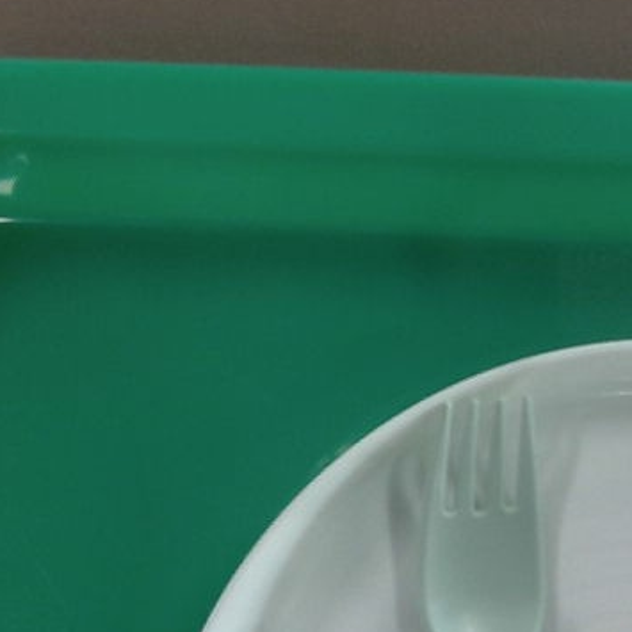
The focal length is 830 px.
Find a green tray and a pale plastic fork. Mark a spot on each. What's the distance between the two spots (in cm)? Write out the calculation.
Green tray: at (145, 287), depth: about 17.2 cm
Pale plastic fork: at (485, 591), depth: about 16.6 cm
Difference in the image plane: about 9.4 cm
Depth difference = 17.2 - 16.6 = 0.6 cm
Distance = sqrt(difference in the image plane^2 + depth difference^2) = sqrt(9.4^2 + 0.6^2) = 9.4 cm
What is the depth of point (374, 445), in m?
0.150
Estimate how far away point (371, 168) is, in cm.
14.8
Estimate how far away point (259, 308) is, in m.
0.173
